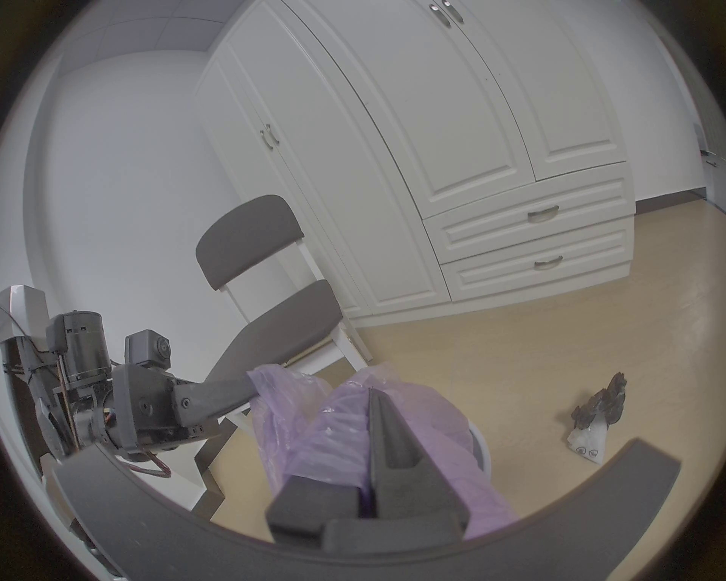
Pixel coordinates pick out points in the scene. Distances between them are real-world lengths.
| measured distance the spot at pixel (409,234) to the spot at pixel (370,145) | 34.0 cm |
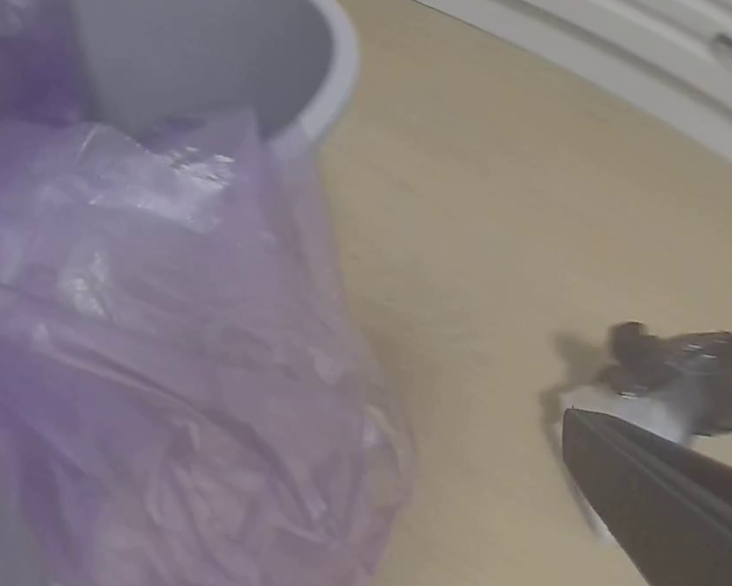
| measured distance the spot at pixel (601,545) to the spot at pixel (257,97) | 40.4 cm |
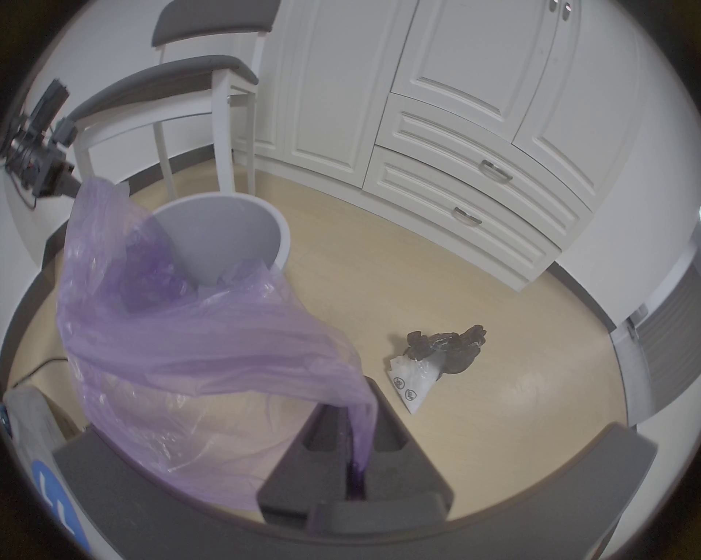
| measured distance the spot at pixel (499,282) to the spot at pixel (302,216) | 83.2 cm |
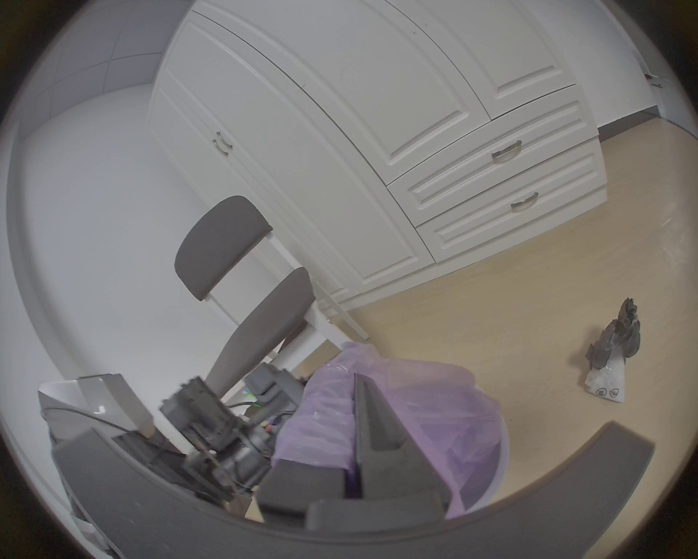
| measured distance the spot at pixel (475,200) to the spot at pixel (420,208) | 19.0 cm |
